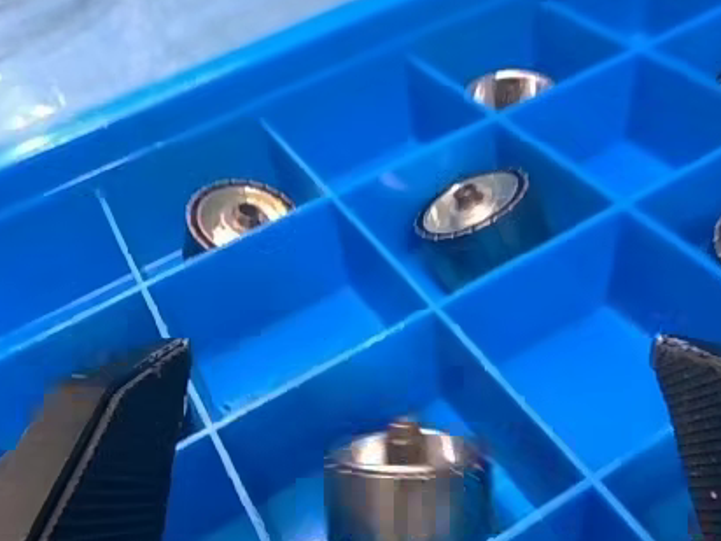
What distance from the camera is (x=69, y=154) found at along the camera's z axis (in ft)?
0.620

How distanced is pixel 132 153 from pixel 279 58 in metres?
0.052

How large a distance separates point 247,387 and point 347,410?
38 mm

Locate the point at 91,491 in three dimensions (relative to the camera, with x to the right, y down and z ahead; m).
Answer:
(-0.027, 0.022, 0.068)

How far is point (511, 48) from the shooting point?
0.243 meters

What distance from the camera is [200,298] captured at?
18.2 centimetres

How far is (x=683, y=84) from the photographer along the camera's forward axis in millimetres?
212

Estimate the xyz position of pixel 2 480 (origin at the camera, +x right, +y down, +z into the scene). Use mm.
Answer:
(-34, 20, 65)

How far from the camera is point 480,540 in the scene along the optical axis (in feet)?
0.463

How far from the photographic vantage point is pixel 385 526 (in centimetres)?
13.5

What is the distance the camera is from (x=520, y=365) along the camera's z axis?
18.4cm

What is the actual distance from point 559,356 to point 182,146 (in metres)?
0.122

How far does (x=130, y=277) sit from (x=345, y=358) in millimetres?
95

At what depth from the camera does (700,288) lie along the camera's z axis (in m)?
0.164

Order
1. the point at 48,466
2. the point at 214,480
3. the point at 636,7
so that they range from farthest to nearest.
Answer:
the point at 636,7, the point at 214,480, the point at 48,466

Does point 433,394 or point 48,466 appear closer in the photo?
point 48,466

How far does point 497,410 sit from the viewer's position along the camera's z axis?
15.2cm

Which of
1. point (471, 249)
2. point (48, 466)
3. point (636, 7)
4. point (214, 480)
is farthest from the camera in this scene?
point (636, 7)

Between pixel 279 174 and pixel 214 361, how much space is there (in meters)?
0.064

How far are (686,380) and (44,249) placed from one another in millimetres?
171

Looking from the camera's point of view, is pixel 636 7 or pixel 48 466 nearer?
pixel 48 466

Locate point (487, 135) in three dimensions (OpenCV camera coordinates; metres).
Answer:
(0.038, -0.040, 0.208)

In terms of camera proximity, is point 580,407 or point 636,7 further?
point 636,7
